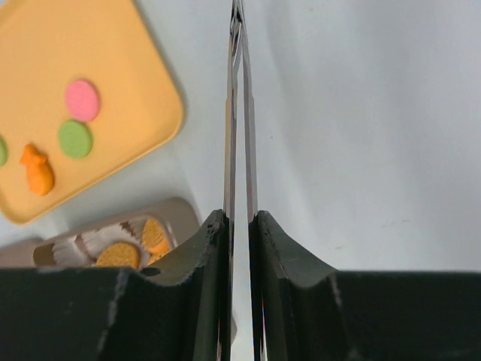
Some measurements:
Which gripper side, right or left, should face away from the pink cookie at (83, 99) for a sideways push, as the camera sees it?
Answer:
right
Suppose the pink cookie at (83, 99) stays put and the gripper edges left from the camera's view. Does the gap between them shrink?
Answer:
yes
With scissors working down from the picture's top, which of the pink cookie at (83, 99) or the orange fish cookie at (40, 178) do they reach first?
Answer:
the pink cookie
Laying a cloth over one half of the frame, left or right, which half leaves the orange fish cookie at (40, 178) covered?
Answer:
left
